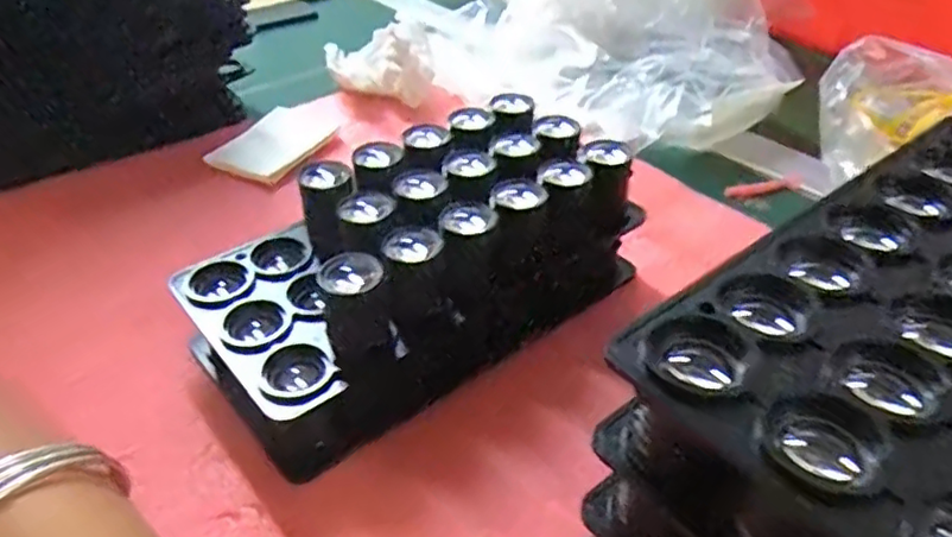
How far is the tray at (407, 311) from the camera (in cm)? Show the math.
Endpoints: (223, 396), (626, 146)
True size ≈ 20.3 cm
Size in the image = √((626 − 223)² + (396 − 146)²) = 474 px
Focal length ≈ 700 px
Distance from the camera = focal length × true size / size in the image = 700 × 20.3 / 474 = 30.0 cm
